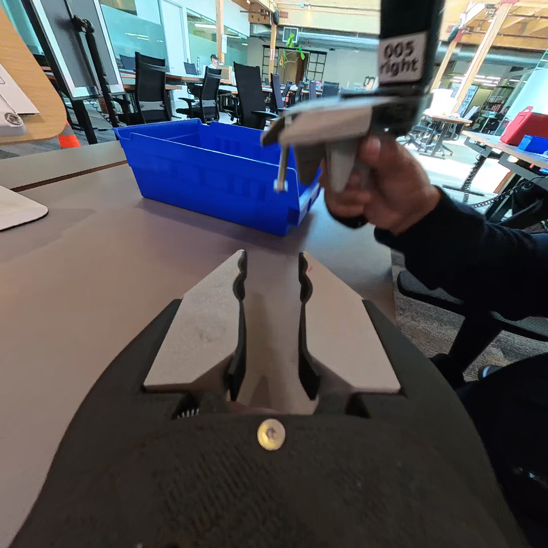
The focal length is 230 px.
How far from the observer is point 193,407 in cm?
6.5

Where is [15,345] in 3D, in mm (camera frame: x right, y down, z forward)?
(-202, 56, 180)

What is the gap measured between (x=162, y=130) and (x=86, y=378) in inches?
16.27

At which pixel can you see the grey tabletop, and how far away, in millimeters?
(89, 267), 256 millimeters

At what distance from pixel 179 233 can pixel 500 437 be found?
414mm

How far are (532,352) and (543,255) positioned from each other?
1.48 meters

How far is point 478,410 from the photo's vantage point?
24.4cm

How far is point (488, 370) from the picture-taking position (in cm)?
107.6

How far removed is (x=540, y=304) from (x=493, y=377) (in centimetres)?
12.6

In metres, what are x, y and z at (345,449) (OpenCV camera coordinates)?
(0.015, 0.036, 0.047)

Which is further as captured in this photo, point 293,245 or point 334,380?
point 293,245

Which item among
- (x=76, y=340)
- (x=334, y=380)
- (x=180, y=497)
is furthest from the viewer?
(x=76, y=340)

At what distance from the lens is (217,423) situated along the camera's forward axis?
0.169 feet

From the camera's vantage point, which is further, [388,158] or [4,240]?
[4,240]

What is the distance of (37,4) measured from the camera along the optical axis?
53.9 centimetres

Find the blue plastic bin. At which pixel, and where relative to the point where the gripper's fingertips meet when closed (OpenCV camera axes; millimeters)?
(207,166), offset (-90, -132, 161)

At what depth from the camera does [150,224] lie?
337 millimetres

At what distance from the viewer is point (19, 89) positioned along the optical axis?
0.26 meters

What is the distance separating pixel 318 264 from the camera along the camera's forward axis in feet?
0.39
